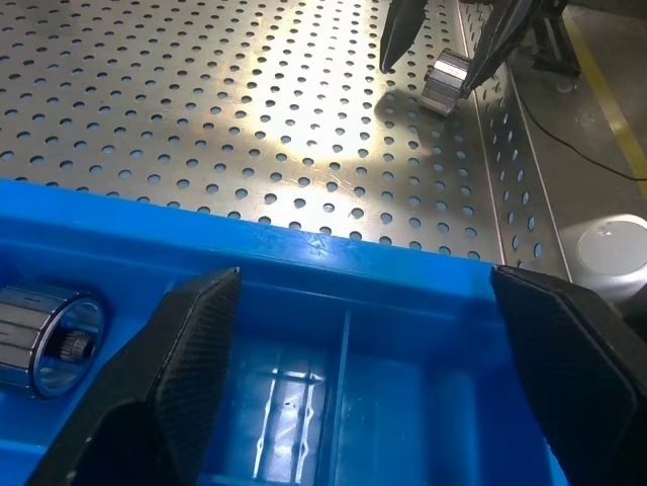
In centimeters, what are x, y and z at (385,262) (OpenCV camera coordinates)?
(1.9, 0.5, 11.6)

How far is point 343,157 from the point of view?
231 millimetres

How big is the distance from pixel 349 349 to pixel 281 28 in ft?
0.855

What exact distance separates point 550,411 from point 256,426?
3.79 inches

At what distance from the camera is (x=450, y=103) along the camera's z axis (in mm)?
253

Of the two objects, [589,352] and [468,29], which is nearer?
[589,352]

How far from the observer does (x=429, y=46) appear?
1.047 ft

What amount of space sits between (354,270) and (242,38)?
24.5cm

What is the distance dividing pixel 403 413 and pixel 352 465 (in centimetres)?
2.6

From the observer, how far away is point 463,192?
0.751ft

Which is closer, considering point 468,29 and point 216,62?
point 216,62

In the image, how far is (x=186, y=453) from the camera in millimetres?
66

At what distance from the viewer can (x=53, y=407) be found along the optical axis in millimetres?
130

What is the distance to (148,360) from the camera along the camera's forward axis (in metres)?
0.063

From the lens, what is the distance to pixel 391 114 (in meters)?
0.260

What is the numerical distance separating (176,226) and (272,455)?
0.273ft

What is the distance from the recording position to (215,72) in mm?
261

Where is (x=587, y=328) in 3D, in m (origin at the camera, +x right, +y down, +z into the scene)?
(0.046, 0.014, 0.068)

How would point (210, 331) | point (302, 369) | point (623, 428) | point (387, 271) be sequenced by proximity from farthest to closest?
point (302, 369), point (387, 271), point (210, 331), point (623, 428)

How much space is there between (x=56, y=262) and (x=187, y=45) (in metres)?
0.209

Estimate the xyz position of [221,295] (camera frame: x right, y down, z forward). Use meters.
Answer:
(-0.022, 0.011, 0.088)

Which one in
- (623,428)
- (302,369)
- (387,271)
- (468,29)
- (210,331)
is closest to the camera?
(623,428)
